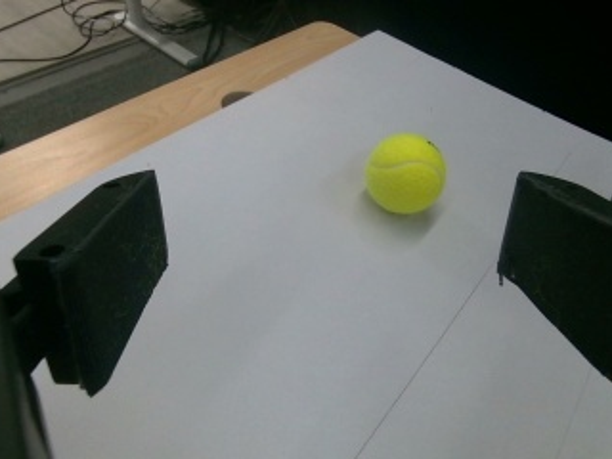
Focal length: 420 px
Q: Verify: pixel (190, 69) has smaller depth from the camera than pixel (240, 79). (Y/N)
A: N
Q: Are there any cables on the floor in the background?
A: Yes, there are dark cables on the floor at the upper left.
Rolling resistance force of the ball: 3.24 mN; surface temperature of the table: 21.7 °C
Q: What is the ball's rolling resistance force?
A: 3.24 mN
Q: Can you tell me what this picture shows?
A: A bright yellow tennis ball sits on a white surface between two dark gripper fingers, with a wooden edge and some cables on the floor in the background.
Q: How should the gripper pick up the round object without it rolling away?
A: Center the fingers on either side of it, then close them slowly and evenly around its middle.
Q: From where this photo was taken, how far away is the ball at (404, 173)? A rough figure will do.
A: About 32 cm
